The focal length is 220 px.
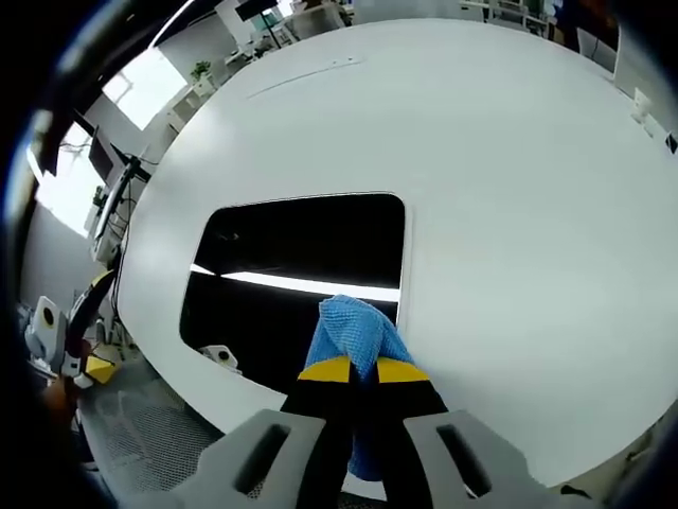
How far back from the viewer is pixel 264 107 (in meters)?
0.322

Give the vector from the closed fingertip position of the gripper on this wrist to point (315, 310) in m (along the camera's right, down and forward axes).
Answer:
(-0.035, -0.019, 0.020)

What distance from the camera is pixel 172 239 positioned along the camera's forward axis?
0.843 feet

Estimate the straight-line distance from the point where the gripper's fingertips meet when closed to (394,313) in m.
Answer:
0.027

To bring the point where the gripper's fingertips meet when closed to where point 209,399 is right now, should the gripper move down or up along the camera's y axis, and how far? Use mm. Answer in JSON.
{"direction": "down", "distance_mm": 80}

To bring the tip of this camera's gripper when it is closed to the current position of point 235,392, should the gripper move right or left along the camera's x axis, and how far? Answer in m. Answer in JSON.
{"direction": "left", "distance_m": 0.108}

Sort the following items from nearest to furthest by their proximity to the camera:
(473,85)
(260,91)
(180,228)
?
(473,85) → (180,228) → (260,91)

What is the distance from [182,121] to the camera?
2.699m

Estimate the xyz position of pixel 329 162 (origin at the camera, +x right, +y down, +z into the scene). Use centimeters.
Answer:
(-1.9, -9.2, 20.3)

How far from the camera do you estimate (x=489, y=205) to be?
0.467ft

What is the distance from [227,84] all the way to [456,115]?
949mm

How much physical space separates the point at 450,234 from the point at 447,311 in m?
0.053

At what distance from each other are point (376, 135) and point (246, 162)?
173 mm

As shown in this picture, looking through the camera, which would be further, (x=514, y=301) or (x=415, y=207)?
(x=415, y=207)

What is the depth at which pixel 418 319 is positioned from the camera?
130mm

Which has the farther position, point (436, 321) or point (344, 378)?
point (436, 321)

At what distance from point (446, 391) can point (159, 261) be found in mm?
389

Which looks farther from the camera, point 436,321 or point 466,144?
point 466,144

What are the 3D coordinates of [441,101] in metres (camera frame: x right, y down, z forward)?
(0.109, -0.186, 0.202)

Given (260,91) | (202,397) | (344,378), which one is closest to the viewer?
(344,378)

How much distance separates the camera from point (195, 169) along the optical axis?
1.040ft

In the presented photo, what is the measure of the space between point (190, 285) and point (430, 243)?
24.2 cm

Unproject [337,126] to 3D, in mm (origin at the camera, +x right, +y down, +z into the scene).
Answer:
(-14, -151, 226)

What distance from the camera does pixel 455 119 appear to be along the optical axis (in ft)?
0.606

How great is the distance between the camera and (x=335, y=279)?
15.2cm

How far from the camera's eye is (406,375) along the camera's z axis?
0.271ft

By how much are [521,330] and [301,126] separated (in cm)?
31.2
